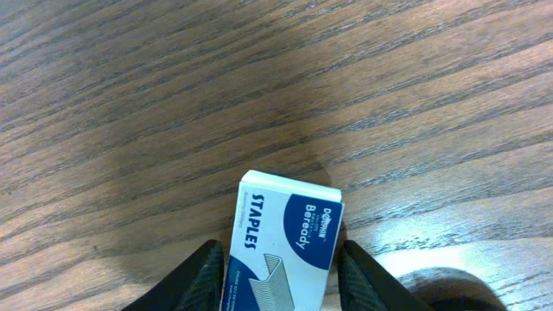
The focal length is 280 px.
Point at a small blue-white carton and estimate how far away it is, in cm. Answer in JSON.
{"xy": [289, 208], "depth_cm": 8.1}
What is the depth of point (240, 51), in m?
0.090
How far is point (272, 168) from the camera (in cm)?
9.4
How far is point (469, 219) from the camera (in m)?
0.091
